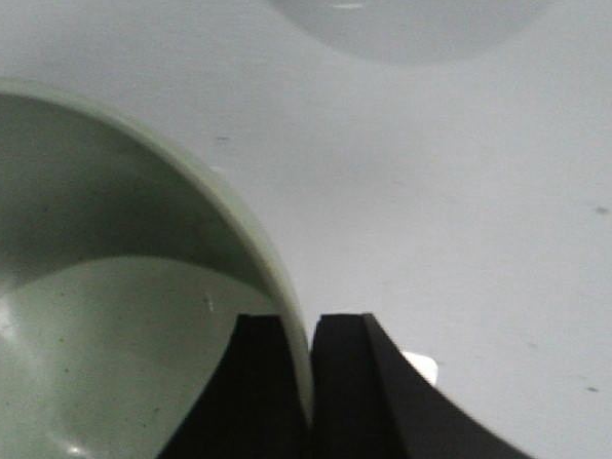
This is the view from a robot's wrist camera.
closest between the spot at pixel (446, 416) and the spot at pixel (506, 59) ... The spot at pixel (446, 416).
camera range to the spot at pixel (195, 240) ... 6.8 in.
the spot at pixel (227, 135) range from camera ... 9.1 in.
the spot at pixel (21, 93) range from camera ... 8.9 in.
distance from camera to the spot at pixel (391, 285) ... 9.3 in.
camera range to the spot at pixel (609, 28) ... 9.1 in.
